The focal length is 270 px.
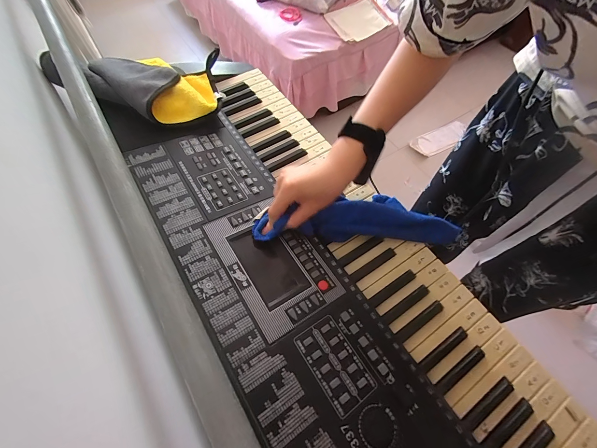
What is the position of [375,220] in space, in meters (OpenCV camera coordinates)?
(0.109, -0.005, 0.390)

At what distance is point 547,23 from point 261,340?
1.207 ft

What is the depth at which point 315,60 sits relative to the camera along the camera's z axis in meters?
1.25

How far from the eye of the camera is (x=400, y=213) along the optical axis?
39.8 centimetres

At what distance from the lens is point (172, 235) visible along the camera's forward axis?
0.34 metres

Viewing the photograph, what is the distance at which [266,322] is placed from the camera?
305mm

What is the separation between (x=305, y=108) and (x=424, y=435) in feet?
4.62

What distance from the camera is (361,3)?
134.7 centimetres

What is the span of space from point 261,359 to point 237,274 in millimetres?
99

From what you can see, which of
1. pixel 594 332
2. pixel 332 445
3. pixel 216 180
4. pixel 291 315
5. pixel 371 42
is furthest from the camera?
pixel 371 42

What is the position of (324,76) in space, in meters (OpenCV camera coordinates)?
(0.126, -0.722, 1.335)

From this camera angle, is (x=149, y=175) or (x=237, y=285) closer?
(x=237, y=285)

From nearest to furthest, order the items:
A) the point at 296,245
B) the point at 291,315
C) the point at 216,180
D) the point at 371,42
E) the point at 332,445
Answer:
the point at 332,445
the point at 291,315
the point at 296,245
the point at 216,180
the point at 371,42

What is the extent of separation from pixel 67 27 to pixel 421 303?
108.2 cm

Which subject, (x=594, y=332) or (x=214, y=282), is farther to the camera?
(x=594, y=332)

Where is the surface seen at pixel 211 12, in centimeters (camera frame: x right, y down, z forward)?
(-51.9, -126.1, 163.0)

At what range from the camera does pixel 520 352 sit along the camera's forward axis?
349 mm

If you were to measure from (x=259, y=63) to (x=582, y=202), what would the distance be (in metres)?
1.44

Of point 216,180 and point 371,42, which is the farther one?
point 371,42

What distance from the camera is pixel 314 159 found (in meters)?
0.49

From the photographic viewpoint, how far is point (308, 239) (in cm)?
37.6

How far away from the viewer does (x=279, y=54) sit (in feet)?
3.92

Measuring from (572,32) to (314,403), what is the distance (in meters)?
0.37
